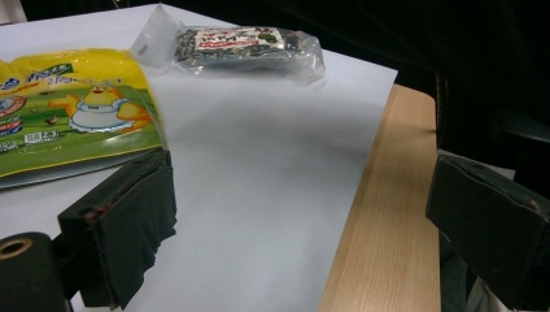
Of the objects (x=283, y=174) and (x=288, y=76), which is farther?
(x=288, y=76)

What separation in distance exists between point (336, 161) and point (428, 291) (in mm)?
119

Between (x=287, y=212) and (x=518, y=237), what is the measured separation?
0.481ft

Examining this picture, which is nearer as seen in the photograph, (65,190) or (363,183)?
(65,190)

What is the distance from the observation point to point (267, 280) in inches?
6.27

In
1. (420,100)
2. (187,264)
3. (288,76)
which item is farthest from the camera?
(420,100)

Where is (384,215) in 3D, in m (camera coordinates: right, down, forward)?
(0.093, 0.050, 0.240)

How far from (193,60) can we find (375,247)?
11.42 inches

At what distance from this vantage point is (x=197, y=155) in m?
0.231

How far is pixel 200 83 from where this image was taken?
1.082 feet

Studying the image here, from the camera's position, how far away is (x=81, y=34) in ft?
1.287

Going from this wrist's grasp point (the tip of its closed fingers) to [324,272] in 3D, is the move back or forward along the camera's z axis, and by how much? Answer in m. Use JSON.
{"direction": "forward", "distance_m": 0.056}

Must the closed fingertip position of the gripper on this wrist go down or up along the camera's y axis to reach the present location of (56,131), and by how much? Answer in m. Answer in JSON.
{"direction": "up", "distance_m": 0.024}

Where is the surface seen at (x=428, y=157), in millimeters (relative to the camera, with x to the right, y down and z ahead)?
(176, 2, 322)

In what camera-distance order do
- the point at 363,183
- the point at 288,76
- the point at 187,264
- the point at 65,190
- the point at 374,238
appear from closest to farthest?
the point at 187,264, the point at 65,190, the point at 374,238, the point at 363,183, the point at 288,76

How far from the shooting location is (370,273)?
0.633ft

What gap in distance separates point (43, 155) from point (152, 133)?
0.225ft

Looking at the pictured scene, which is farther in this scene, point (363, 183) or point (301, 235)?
point (363, 183)

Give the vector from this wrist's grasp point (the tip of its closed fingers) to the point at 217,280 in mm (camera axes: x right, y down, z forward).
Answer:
(-41, 60, 41)

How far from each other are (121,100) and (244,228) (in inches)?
6.14

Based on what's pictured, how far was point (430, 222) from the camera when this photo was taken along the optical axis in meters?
0.241

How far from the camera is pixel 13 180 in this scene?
17.4cm

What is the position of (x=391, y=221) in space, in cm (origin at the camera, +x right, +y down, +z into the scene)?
(9.7, 5.4, 23.4)

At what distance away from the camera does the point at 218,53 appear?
0.356 metres

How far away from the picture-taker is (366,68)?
464mm

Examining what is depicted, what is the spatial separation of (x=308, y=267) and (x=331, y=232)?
3.4 cm

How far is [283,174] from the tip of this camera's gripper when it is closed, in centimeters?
11.7
